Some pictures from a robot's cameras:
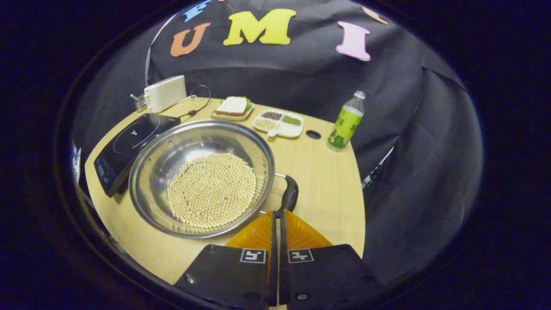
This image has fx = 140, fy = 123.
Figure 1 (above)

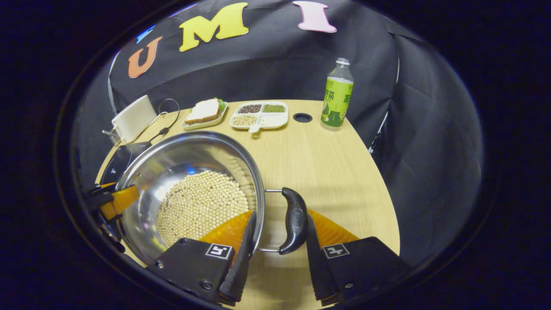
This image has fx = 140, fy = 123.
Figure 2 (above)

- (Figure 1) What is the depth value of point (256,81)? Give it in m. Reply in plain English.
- The camera is separated from point (256,81) by 0.609 m.
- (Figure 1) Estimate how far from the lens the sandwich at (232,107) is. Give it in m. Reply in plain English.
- Measured from the camera, the sandwich at (232,107) is 0.461 m away.
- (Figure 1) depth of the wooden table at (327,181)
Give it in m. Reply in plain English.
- The z-distance from the camera to the wooden table at (327,181) is 0.316 m.
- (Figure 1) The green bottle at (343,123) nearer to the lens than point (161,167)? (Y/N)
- N
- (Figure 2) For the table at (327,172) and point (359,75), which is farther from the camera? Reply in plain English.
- Of the table at (327,172) and point (359,75), the camera is farther from point (359,75).
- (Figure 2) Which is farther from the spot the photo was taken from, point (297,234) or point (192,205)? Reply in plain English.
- In terms of distance to the camera, between point (297,234) and point (192,205) the larger belongs to point (192,205).
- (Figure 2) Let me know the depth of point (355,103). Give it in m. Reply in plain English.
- Point (355,103) appears at a camera distance of 0.584 m.
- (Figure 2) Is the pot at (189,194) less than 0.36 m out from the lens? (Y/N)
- Y
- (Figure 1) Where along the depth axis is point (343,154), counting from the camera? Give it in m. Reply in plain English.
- From where the picture was taken, point (343,154) is about 0.407 m away.
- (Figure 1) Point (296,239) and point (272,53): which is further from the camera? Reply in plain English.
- As for point (296,239) and point (272,53), the farther away is point (272,53).
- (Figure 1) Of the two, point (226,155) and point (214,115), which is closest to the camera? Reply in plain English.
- Looking at point (226,155) and point (214,115), what sits nearer the lens is point (226,155).
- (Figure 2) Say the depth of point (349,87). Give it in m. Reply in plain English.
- The z-distance from the camera to point (349,87) is 0.241 m.
